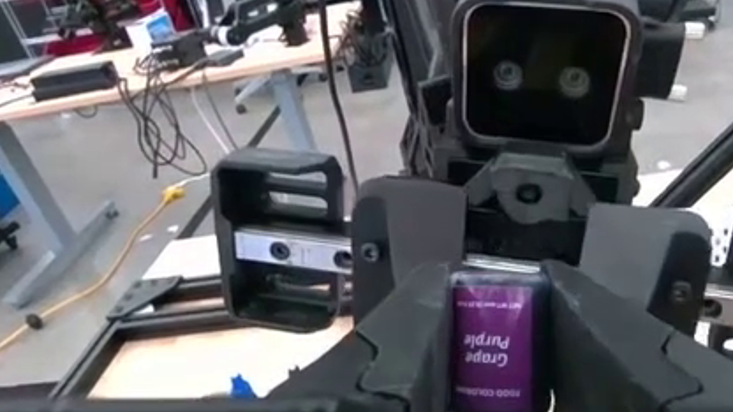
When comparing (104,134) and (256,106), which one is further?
(104,134)

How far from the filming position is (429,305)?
8.4 cm

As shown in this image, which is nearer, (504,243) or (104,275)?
(504,243)

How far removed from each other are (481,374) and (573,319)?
18 mm

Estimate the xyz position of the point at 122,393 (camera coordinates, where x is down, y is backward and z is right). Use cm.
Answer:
(17.2, -56.2, -22.1)

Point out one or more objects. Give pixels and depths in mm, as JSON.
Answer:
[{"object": "purple label", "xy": [497, 344], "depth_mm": 89}]

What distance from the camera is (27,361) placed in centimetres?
216.0

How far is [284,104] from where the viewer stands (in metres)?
2.291

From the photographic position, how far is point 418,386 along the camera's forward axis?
6.7 centimetres

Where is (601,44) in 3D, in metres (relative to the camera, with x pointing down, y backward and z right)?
(-0.044, -0.147, 0.064)

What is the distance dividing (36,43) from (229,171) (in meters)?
5.247

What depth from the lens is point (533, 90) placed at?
0.530 ft

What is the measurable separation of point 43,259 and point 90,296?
0.506m

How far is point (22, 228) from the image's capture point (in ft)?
10.193

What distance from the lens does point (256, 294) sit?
0.195 metres

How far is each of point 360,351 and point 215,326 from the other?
566 millimetres

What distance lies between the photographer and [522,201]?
16.0 centimetres

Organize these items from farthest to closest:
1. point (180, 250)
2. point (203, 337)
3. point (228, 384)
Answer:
1. point (180, 250)
2. point (203, 337)
3. point (228, 384)
